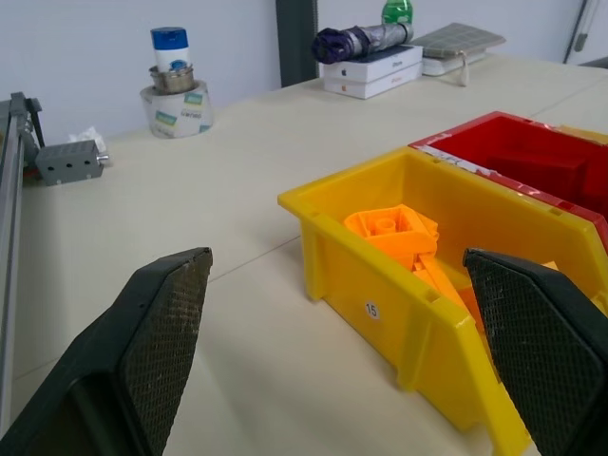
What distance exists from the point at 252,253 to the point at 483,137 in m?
0.224

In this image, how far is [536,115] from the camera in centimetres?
53.3

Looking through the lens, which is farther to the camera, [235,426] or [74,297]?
[74,297]

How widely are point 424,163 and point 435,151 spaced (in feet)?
0.055

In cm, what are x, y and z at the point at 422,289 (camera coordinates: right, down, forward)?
(5.2, 2.6, 16.4)

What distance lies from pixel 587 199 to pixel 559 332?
0.290 metres

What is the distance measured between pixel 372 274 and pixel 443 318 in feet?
0.164

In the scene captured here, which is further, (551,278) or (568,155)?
(568,155)

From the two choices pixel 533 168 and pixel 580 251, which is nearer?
pixel 580 251

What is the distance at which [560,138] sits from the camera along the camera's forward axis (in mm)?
298

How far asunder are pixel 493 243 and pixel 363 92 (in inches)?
17.49

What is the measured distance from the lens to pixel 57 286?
11.62 inches

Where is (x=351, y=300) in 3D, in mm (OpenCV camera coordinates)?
(29, 44, 231)

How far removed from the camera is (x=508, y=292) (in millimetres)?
81

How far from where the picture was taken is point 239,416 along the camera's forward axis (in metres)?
0.200

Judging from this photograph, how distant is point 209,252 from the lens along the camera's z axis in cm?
10.3

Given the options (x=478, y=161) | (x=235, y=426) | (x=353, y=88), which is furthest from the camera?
(x=353, y=88)

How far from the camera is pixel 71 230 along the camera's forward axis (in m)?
0.361

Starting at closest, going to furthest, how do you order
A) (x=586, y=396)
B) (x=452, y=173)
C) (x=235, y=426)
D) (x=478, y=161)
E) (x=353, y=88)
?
(x=586, y=396)
(x=235, y=426)
(x=452, y=173)
(x=478, y=161)
(x=353, y=88)

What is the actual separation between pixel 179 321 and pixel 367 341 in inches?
7.09

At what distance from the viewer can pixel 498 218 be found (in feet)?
0.781

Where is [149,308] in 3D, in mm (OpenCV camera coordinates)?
(-28, 14, 67)

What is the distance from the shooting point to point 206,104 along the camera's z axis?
0.541 m
